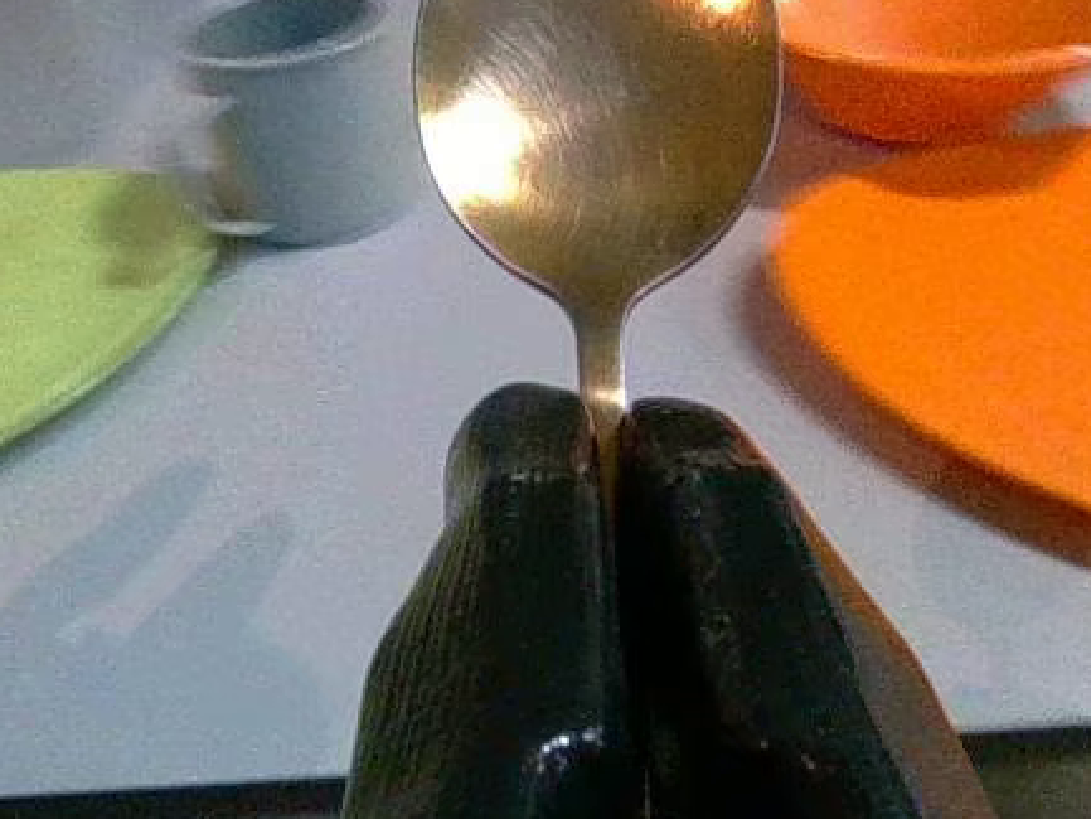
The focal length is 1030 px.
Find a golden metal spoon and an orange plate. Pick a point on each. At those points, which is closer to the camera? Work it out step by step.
Golden metal spoon: at (595, 56), depth ≈ 11.3 cm
Orange plate: at (1082, 303), depth ≈ 32.3 cm
Compare the depths: 11.3 < 32.3
Closer: golden metal spoon
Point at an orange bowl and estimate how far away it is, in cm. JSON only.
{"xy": [925, 26], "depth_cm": 46.6}
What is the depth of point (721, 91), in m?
0.113
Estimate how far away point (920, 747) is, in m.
0.059
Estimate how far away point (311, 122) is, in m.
0.356
